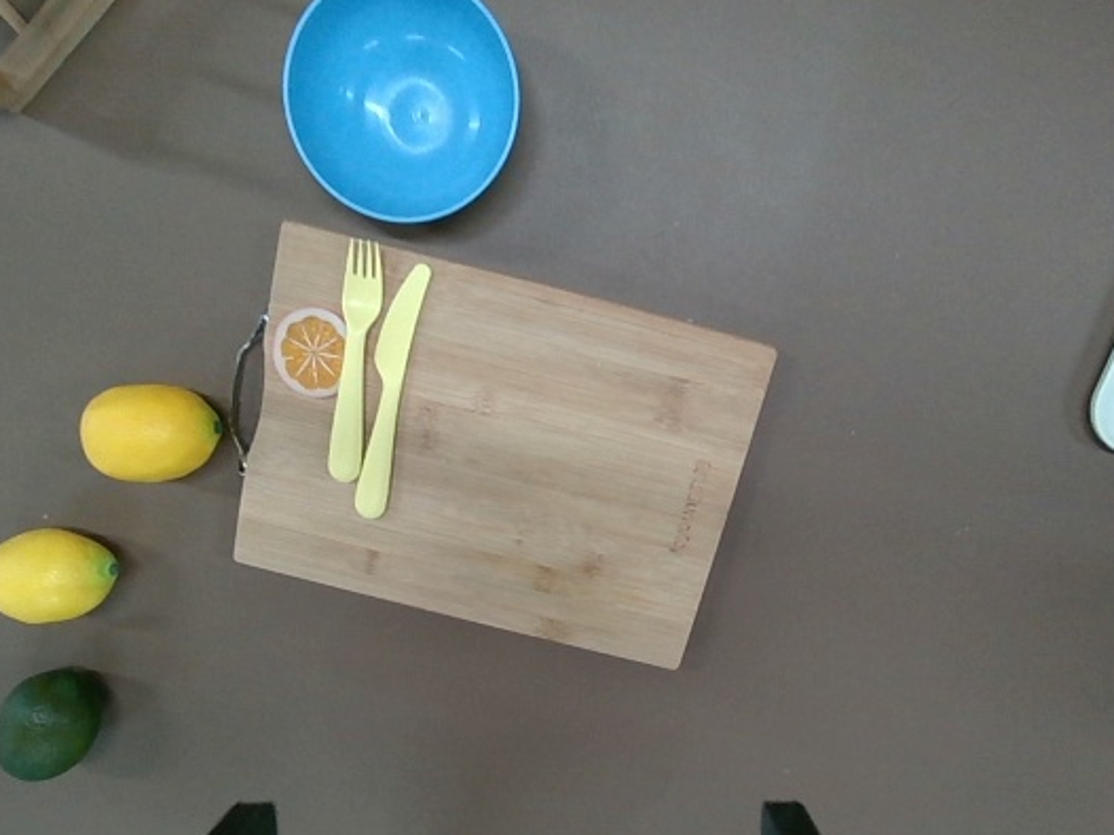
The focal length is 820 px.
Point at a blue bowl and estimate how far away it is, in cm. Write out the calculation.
Position in the image: (402, 102)
Endpoints: (284, 109), (521, 109)
Apparent span = 521 − 284 = 237 px
Real span ≈ 13.6 cm
Depth = focal length × real span / apparent span = 820 × 13.6 / 237 = 47.1 cm
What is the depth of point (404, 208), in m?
0.50
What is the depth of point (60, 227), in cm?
53.2
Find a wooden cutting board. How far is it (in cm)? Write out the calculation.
Position in the image: (548, 470)
Endpoints: (263, 392), (727, 508)
Apparent span = √((727 − 263)² + (508 − 392)²) = 478 px
Real span ≈ 32.3 cm
Depth = focal length × real span / apparent span = 820 × 32.3 / 478 = 55.4 cm
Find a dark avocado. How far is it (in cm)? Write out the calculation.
Position in the image: (49, 724)
Endpoints: (39, 781), (57, 670)
Apparent span = √((57 − 39)² + (781 − 670)²) = 112 px
Real span ≈ 7.8 cm
Depth = focal length × real span / apparent span = 820 × 7.8 / 112 = 57.1 cm
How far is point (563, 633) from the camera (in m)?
0.59
